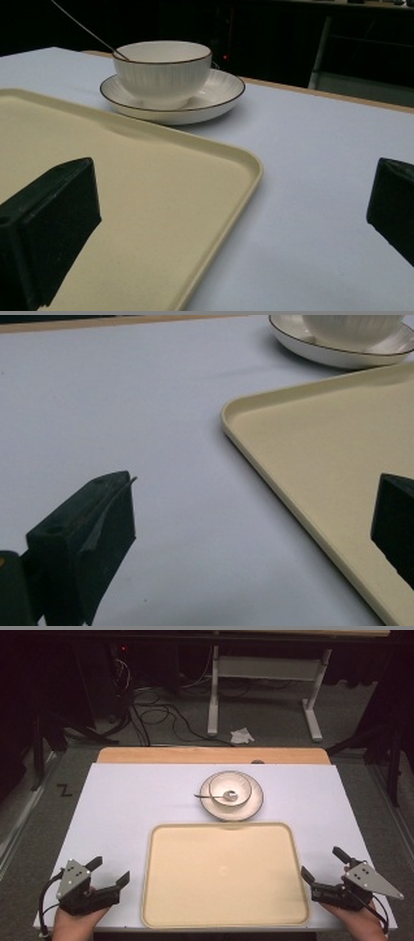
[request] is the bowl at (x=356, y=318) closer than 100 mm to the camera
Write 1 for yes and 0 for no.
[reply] 0
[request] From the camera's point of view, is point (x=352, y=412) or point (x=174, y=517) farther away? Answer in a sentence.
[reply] Between point (x=174, y=517) and point (x=352, y=412), the object deeper in the scene is point (x=352, y=412).
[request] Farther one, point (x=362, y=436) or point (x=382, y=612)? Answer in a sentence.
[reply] Of point (x=362, y=436) and point (x=382, y=612), the more remote from the camera is point (x=362, y=436).
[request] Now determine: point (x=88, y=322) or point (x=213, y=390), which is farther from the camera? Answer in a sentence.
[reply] In this photo, of point (x=88, y=322) and point (x=213, y=390), the more distant one is point (x=88, y=322).
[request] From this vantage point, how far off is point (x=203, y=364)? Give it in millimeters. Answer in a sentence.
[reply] Relative to the camera, point (x=203, y=364) sits at a depth of 343 mm.
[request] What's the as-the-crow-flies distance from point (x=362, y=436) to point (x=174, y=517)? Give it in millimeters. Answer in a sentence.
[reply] Measured point to point, point (x=362, y=436) and point (x=174, y=517) are 173 mm apart.
